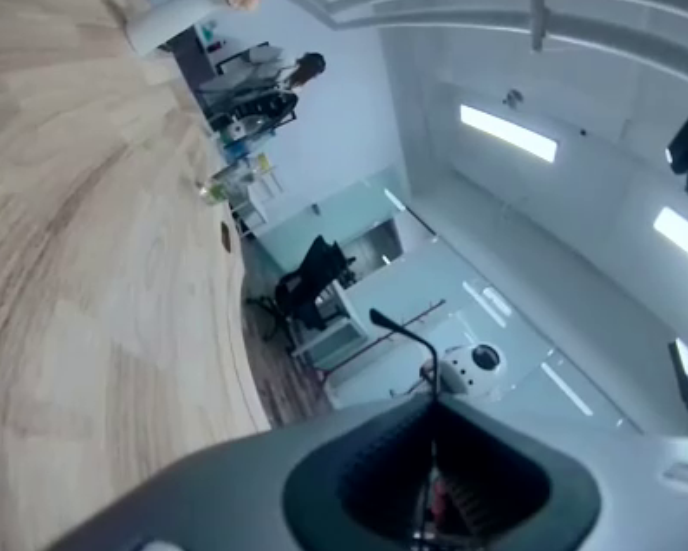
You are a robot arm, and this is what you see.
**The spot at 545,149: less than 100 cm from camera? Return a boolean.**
false

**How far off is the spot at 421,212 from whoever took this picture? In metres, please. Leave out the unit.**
4.108

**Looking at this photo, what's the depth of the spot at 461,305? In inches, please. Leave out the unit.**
118.4

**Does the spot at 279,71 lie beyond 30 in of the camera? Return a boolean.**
true

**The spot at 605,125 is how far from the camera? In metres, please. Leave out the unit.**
1.303

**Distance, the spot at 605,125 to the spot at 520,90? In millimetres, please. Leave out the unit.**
1028

